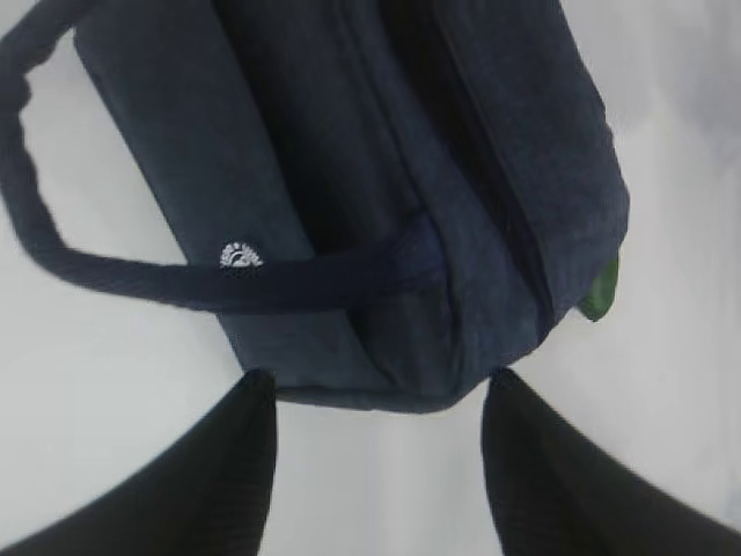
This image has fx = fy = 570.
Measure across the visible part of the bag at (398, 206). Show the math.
True size ≈ 21.7 cm
Endpoints: (7, 206), (628, 206)
Size in the image = 628 − 7 = 621 px
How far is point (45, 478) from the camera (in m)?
0.270
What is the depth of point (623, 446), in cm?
47.9
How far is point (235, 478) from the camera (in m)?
0.089
